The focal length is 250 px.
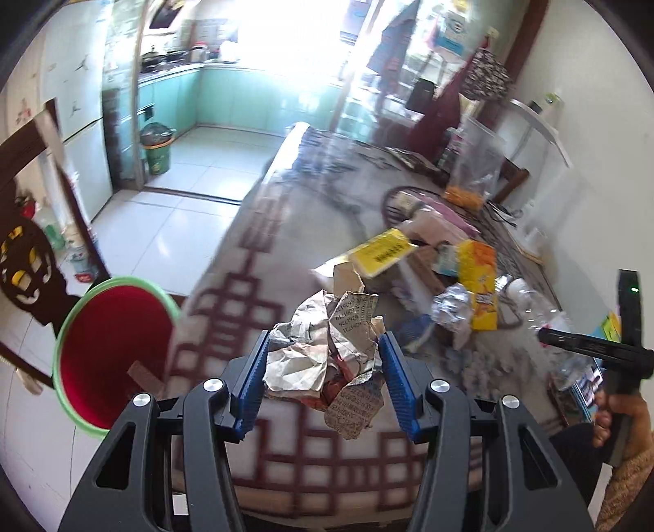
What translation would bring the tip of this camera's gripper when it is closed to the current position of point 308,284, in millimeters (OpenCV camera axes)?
(-23, -24, 177)

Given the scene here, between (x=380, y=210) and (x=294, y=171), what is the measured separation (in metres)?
0.192

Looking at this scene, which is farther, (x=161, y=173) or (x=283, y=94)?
(x=283, y=94)

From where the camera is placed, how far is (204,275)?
0.284m

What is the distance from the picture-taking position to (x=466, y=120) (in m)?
0.515

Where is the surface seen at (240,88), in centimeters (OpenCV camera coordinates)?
(-90.0, -192.3, 194.4)

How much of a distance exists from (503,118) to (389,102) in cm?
60.0

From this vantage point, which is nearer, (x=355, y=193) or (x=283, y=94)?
(x=355, y=193)

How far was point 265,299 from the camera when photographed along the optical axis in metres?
0.276

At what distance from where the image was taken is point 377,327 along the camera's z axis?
0.116 m

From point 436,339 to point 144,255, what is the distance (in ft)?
4.472

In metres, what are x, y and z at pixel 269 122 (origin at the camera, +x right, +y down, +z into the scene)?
(-0.622, -1.635, 2.272)

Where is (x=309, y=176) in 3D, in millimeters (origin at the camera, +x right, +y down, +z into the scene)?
(-37, -202, 483)

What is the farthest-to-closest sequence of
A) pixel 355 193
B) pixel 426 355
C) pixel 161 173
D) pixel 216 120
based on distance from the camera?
pixel 216 120 → pixel 161 173 → pixel 355 193 → pixel 426 355

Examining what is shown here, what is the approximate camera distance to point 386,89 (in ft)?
2.994

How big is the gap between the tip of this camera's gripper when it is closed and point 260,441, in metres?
0.131

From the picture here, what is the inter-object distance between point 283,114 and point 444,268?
2.582 meters

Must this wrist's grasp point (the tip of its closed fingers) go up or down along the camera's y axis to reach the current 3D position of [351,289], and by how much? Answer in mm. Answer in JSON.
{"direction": "up", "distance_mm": 28}

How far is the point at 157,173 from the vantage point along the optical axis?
148.1 centimetres

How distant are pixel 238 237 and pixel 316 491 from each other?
0.311 m

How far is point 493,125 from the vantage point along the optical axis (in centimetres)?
90.6

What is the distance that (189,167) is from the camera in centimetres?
163.8

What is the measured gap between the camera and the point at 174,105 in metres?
1.588

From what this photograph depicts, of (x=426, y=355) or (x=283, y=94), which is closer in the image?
(x=426, y=355)

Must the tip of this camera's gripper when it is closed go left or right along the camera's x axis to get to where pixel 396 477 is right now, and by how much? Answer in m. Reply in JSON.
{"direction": "right", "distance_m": 0.069}

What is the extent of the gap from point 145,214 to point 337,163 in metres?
1.339

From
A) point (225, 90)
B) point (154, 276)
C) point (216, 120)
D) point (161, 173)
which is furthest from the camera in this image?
point (216, 120)
